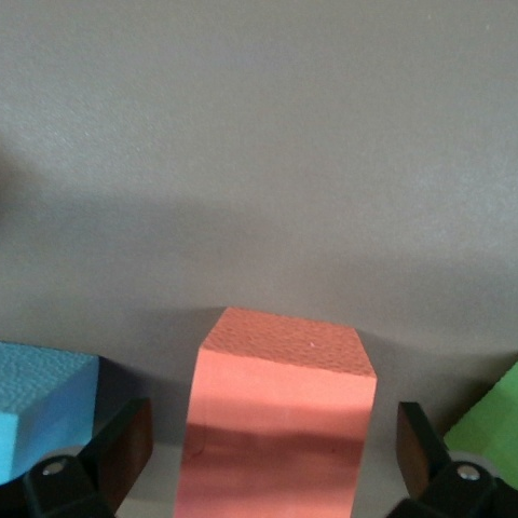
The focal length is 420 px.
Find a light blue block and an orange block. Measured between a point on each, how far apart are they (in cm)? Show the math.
Light blue block: at (23, 398), depth ≈ 14.9 cm
Orange block: at (282, 396), depth ≈ 13.4 cm
Offset across the image ≈ 9.4 cm
Depth offset = 14.9 - 13.4 = 1.5 cm
Distance = √(offset across the image² + depth offset²) = √(9.4² + 1.5²) = 9.5 cm
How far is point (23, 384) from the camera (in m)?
0.159
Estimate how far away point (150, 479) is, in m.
0.202
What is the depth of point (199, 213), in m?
0.185
